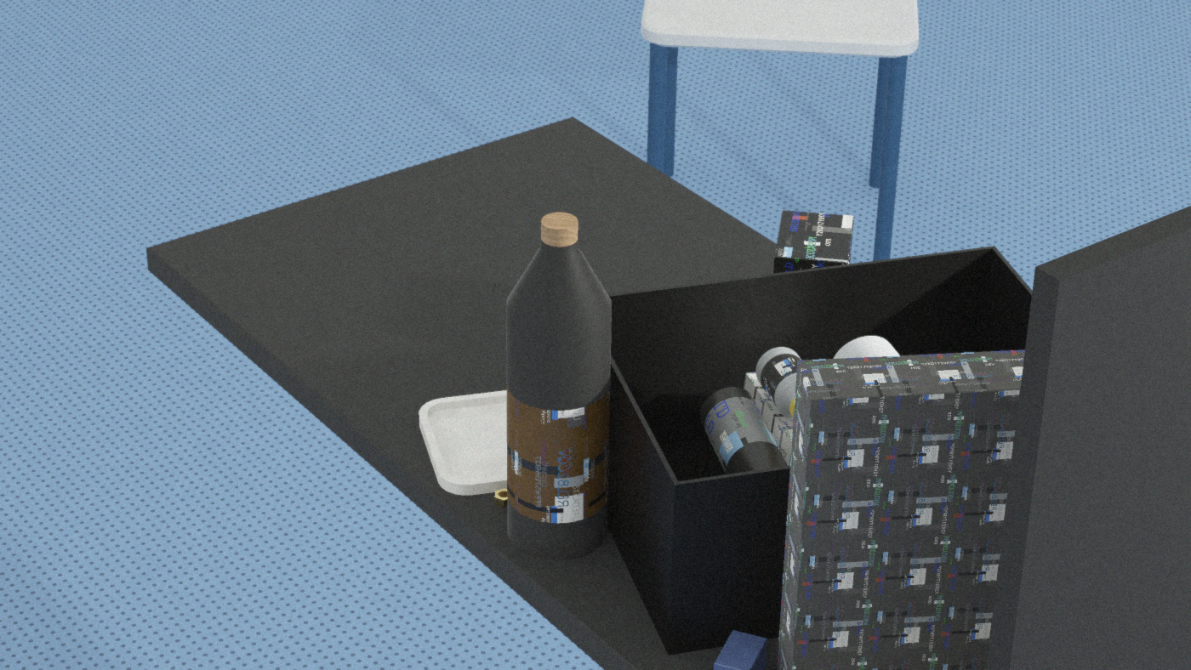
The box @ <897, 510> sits 187 centimetres from the camera.
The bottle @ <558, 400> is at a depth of 204 centimetres.
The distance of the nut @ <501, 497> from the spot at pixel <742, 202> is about 222 centimetres.
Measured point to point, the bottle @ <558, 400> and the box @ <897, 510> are 32 centimetres apart.
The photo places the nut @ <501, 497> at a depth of 219 centimetres.
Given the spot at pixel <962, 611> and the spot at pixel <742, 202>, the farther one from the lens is the spot at pixel <742, 202>.
